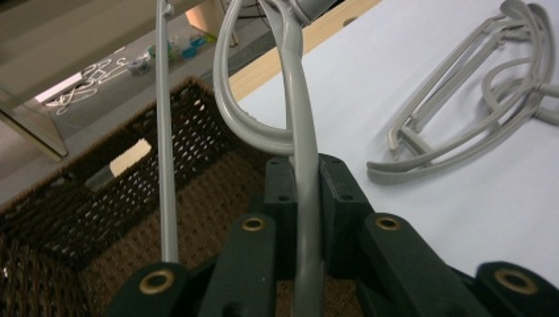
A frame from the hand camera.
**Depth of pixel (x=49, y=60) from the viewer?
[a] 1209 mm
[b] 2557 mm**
a

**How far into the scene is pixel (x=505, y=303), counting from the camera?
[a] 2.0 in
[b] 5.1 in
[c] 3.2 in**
a

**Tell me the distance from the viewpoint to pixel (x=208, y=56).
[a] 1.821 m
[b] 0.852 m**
a

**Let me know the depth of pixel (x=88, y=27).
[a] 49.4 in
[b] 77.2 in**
a

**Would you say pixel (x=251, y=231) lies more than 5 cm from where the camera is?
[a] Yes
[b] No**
a

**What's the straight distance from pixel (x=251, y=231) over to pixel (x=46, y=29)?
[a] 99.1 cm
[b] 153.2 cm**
b

